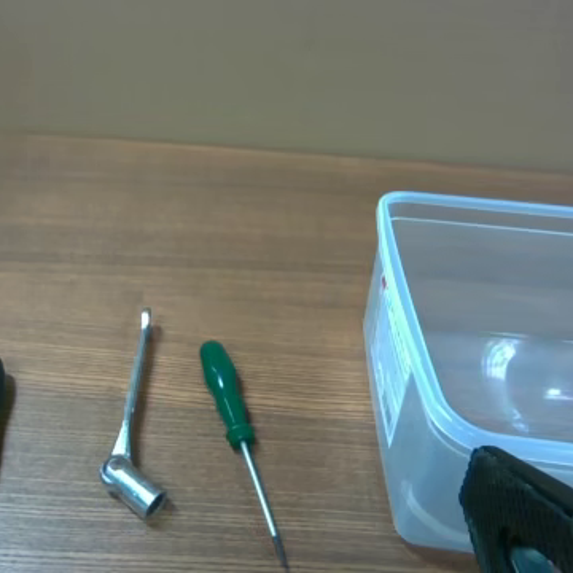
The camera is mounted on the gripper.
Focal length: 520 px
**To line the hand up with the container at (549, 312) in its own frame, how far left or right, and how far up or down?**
Right 21.2 cm / down 8.9 cm

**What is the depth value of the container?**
Around 33.3 cm

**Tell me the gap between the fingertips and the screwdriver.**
Around 21.6 cm

